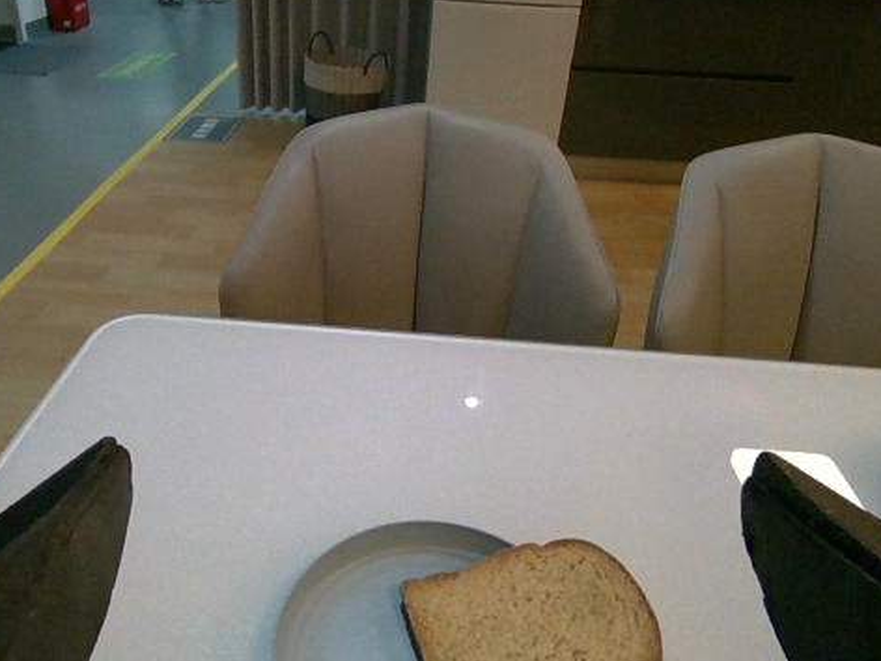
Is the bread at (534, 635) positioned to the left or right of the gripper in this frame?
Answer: Right.
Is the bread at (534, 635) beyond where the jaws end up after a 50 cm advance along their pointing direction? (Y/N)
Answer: N.
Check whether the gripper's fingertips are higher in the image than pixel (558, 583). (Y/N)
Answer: Y.
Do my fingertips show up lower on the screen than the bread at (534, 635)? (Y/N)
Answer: N.
